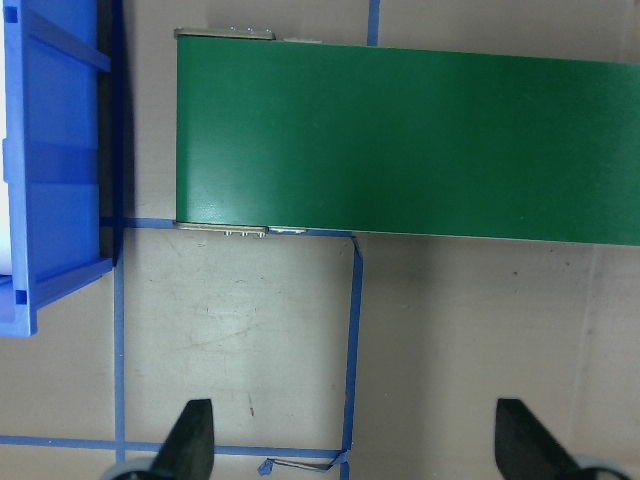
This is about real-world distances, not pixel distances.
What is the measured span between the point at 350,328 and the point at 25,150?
31.8cm

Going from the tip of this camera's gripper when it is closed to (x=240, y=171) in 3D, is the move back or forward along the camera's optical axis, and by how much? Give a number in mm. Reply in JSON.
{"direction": "forward", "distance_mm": 223}

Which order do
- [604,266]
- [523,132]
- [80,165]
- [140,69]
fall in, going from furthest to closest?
1. [604,266]
2. [140,69]
3. [80,165]
4. [523,132]

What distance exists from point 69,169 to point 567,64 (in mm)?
420

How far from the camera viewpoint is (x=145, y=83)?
0.438m

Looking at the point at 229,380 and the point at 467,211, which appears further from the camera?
the point at 229,380

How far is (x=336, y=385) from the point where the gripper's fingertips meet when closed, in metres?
0.334

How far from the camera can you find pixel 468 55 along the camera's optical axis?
372 millimetres

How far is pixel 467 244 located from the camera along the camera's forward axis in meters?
0.464

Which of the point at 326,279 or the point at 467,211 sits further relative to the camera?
the point at 326,279

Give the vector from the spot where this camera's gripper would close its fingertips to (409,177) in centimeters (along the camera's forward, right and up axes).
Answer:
(22.4, 6.0, 11.1)

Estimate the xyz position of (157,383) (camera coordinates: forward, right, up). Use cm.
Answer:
(47.9, -17.0, -14.6)

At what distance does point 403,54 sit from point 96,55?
264 mm

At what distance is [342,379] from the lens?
0.481m

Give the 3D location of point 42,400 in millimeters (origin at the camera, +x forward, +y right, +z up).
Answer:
(479, -290, -164)

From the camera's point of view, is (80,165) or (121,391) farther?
(121,391)

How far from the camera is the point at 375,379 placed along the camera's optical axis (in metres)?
0.482

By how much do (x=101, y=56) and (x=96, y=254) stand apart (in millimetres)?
183

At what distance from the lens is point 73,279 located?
389 mm

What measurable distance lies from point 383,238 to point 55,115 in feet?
0.994

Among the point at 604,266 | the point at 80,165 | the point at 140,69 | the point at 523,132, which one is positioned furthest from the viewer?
the point at 604,266

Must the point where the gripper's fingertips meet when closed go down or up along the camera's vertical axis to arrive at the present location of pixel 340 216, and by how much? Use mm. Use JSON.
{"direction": "up", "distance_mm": 79}

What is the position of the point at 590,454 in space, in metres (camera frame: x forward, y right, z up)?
(0.497, 0.289, -0.229)

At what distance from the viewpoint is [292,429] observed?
48.7cm

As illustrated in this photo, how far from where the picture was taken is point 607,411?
1.609 feet

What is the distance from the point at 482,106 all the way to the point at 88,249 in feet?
1.220

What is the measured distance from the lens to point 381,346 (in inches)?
18.77
